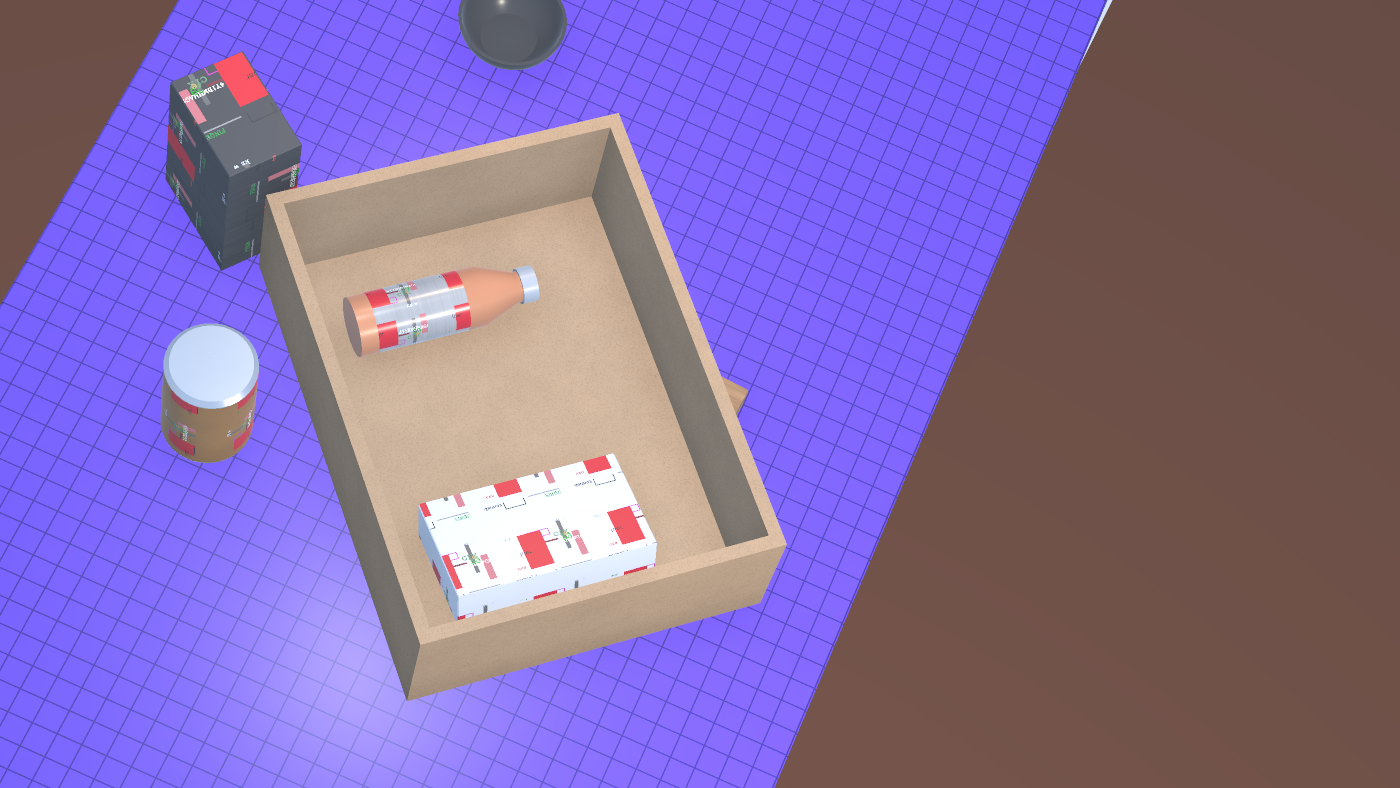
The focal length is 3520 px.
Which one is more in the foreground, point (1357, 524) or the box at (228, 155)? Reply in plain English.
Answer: The box at (228, 155) is closer.
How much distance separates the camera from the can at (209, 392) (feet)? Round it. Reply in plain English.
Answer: Approximately 9 ft.
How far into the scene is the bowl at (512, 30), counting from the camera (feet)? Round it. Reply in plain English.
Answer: Somewhere near 10 ft.
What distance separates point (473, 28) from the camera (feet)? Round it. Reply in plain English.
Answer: It's about 10 ft away.
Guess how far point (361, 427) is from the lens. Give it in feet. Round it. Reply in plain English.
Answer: Point (361, 427) sits about 9 ft away.
